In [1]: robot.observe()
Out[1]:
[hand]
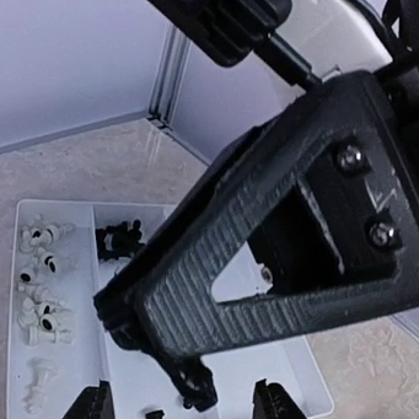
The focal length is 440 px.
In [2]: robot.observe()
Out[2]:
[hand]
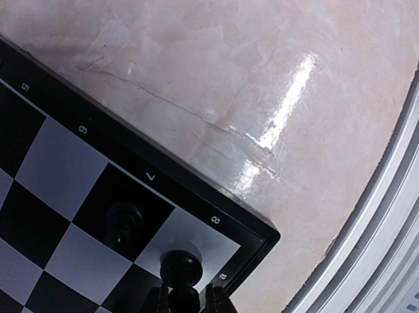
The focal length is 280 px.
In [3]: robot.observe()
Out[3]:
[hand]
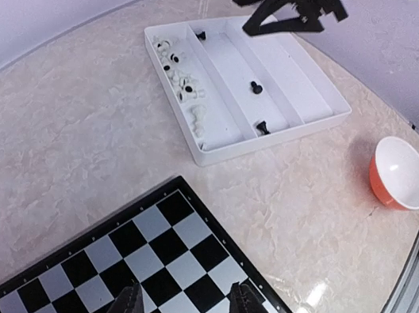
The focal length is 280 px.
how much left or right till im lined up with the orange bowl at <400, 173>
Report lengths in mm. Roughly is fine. The left/right displacement of the orange bowl at <400, 173> relative to the tool tip is 338 millimetres right.
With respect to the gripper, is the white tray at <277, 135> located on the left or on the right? With the gripper as reference, the white tray at <277, 135> sits to the right.
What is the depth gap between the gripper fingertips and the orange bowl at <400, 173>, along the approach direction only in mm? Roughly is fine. Projected onto the approach axis, the distance from the fingertips to the orange bowl at <400, 173> comes to 236 millimetres.
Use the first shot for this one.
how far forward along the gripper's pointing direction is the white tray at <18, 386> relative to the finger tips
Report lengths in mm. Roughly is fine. Along the tool axis, the white tray at <18, 386> sits beyond the tool tip by 152 millimetres.
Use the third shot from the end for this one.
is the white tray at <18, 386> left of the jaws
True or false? True.
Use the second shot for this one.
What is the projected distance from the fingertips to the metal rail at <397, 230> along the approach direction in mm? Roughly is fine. Looking down the gripper's axis, the fingertips are behind the metal rail at <397, 230> by 37 millimetres.
